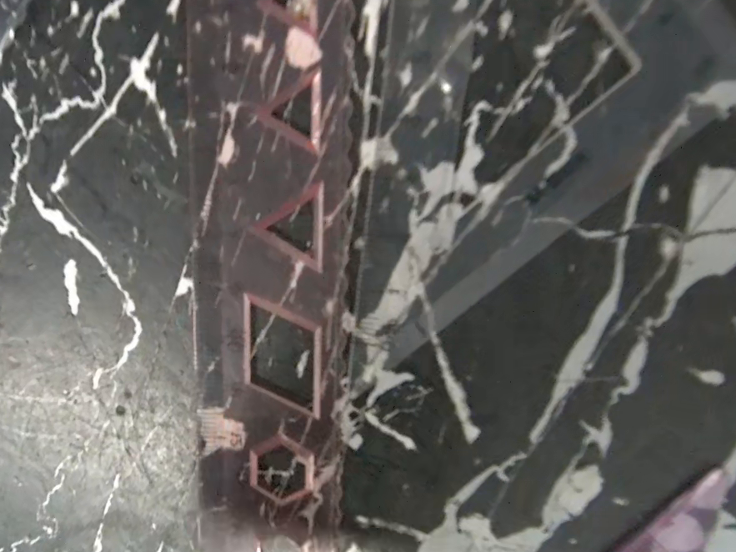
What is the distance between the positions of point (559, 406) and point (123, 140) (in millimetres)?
102

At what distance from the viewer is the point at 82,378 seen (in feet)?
0.376

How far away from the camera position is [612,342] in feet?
0.404

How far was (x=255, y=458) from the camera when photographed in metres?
0.120

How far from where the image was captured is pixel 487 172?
0.386 feet

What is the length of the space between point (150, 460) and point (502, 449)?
0.249 feet

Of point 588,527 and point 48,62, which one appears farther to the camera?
point 588,527

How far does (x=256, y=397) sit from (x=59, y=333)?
0.153 ft

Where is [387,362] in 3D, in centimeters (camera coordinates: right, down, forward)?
(0.3, 1.7, 12.0)

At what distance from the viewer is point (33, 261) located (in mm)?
111

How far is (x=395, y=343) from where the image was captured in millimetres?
120

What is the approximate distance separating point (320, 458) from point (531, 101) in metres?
0.077

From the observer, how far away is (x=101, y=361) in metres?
0.115

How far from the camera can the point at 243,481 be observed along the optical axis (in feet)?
0.395

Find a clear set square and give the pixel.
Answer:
(573, 73)

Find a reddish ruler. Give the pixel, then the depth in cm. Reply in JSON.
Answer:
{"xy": [271, 248], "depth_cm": 11.5}

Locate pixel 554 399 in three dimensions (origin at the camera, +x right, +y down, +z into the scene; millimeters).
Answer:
(35, 24, 124)
